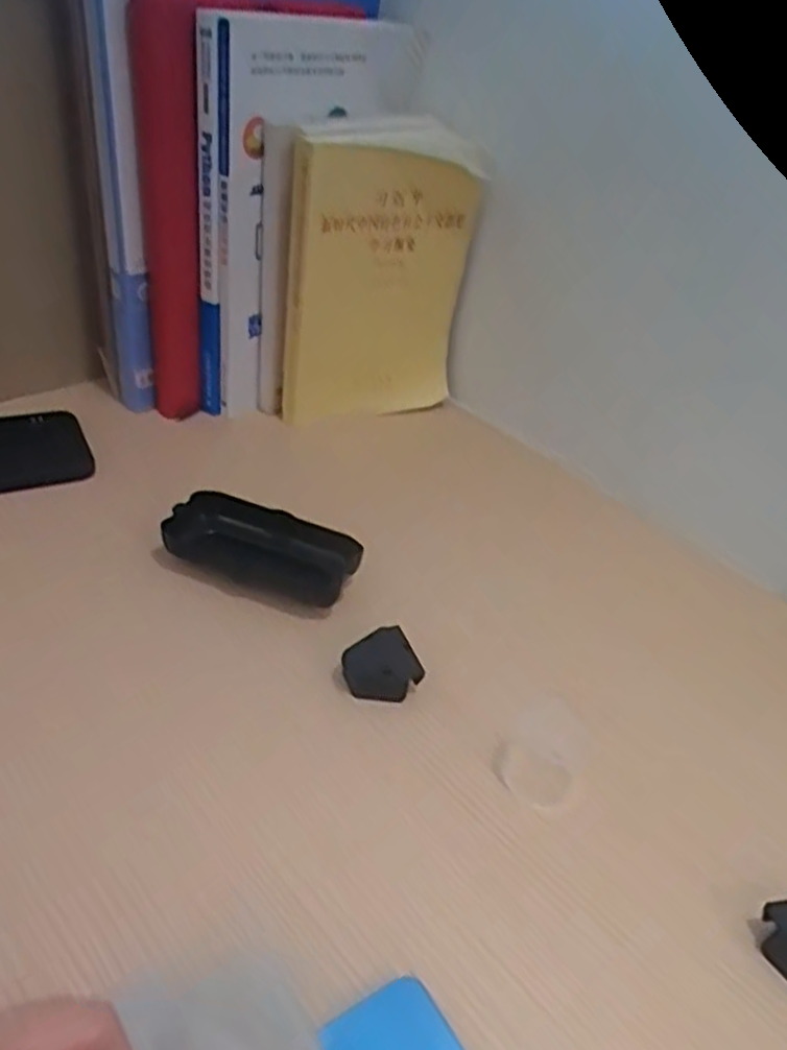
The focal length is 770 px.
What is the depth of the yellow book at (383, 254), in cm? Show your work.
Endpoints: (405, 119), (390, 414)
Actual span ≈ 21.6 cm
Span in the image = √((405 − 390)² + (414 − 119)²) = 295 px
Depth = focal length × actual span ÷ span in the image = 770 × 21.6 ÷ 295 = 56.4 cm
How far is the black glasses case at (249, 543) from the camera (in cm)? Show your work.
Endpoints: (169, 515), (349, 580)
Actual span ≈ 11.4 cm
Span in the image = √((349 − 169)² + (580 − 515)²) = 191 px
Depth = focal length × actual span ÷ span in the image = 770 × 11.4 ÷ 191 = 46.0 cm
